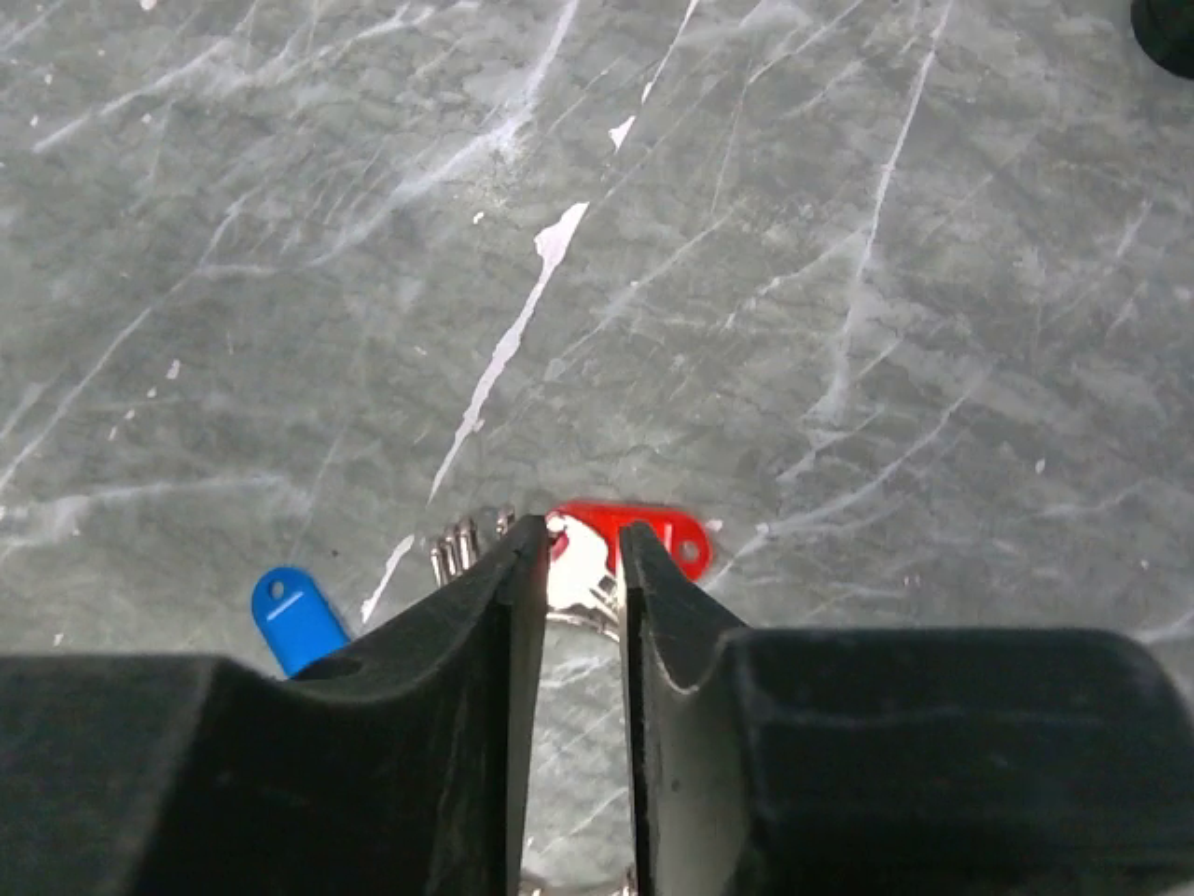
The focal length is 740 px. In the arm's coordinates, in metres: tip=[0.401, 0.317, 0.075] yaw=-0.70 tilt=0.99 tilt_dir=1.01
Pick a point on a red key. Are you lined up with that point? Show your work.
Red key: at (685, 540)
Going straight down, the gripper lands at: (644, 521)
Error right in the image ≈ 0.012 m
Error up in the image ≈ -0.005 m
Image right, in the arm's axes = (cos(yaw), sin(yaw)) = (cos(-0.70), sin(-0.70)) = (0.765, -0.644)
Image up, in the arm's axes = (-sin(yaw), cos(yaw)) = (0.644, 0.765)
Move = error right · image right + error up · image up = 0.012 · (0.765, -0.644) + (-0.005) · (0.644, 0.765) = (0.006, -0.012) m
Goal = tip + move = (0.401, 0.317) + (0.006, -0.012) = (0.407, 0.305) m
Distance to move = √(0.006² + (-0.012)²) = 0.013 m
Lined up (within 0.02 m)? 0.013 < 0.02, so yes
